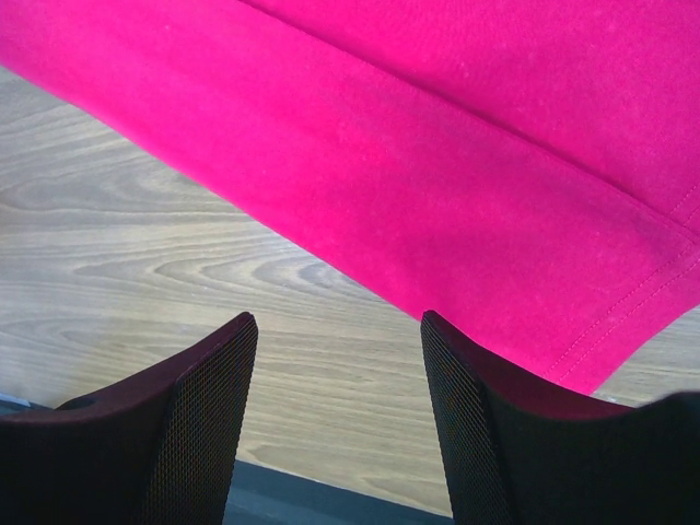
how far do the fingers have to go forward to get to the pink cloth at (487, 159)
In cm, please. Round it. 8 cm
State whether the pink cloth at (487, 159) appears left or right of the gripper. right
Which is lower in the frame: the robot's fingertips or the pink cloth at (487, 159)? the robot's fingertips
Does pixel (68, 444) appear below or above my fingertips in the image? below
